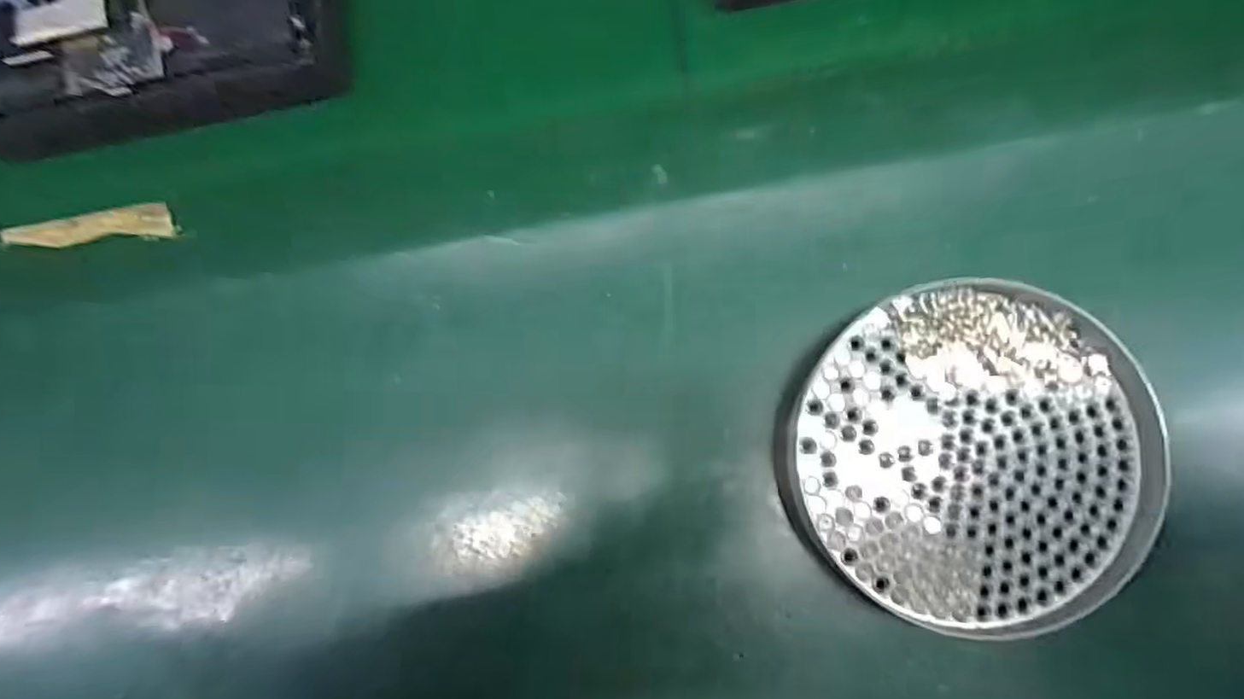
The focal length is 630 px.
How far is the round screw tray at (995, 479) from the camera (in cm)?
21.4
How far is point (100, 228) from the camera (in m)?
0.245
